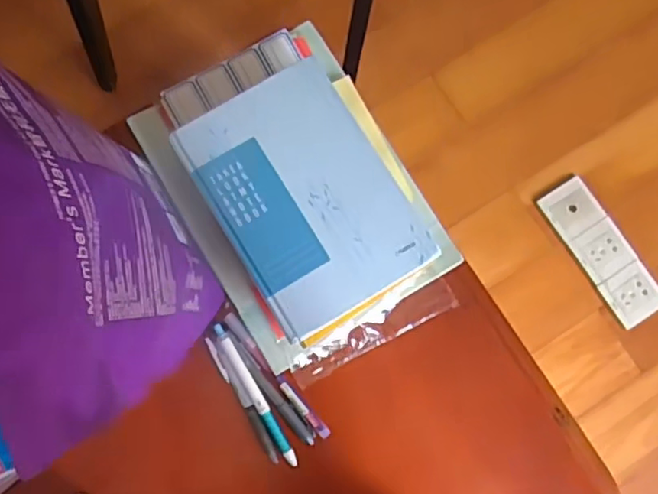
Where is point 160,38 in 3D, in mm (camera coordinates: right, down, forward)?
(-310, -384, 1113)

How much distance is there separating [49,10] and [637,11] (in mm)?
1213

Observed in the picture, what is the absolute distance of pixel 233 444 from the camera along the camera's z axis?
555 mm

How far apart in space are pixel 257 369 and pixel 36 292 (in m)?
0.313

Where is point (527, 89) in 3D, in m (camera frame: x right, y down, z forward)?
(0.394, -0.312, 1.239)

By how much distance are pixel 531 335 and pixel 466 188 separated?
286mm

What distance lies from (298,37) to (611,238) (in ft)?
2.535

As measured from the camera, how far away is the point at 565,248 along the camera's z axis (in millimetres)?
1125

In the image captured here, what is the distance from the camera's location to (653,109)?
4.014ft

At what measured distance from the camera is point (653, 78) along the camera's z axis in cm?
121.7

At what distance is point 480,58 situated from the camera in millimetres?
1221

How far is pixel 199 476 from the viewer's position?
1.815ft

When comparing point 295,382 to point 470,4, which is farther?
point 470,4

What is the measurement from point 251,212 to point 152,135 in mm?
150

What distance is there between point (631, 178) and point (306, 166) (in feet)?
3.074

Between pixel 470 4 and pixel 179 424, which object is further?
pixel 470 4

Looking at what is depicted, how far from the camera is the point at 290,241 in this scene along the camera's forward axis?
53.4cm

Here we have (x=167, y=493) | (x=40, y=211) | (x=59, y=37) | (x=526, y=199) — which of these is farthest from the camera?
(x=59, y=37)

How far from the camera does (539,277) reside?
1.123 m

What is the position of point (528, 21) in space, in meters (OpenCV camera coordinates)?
(0.396, -0.448, 1.240)

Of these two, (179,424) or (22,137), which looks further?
(179,424)

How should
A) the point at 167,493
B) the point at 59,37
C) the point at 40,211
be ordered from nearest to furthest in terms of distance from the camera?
the point at 40,211
the point at 167,493
the point at 59,37

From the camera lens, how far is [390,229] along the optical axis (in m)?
0.539
